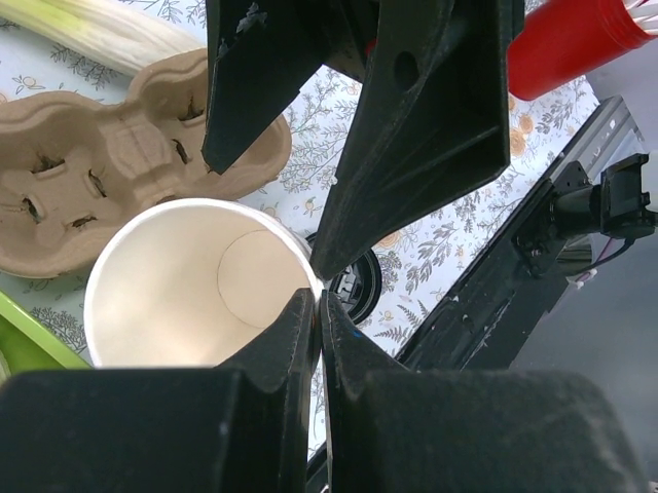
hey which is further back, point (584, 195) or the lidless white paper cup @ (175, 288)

point (584, 195)

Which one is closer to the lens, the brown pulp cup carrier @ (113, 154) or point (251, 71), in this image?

point (251, 71)

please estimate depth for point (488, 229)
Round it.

approx. 50 cm

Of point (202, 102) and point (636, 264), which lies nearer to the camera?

point (202, 102)

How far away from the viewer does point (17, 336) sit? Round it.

approx. 27 cm

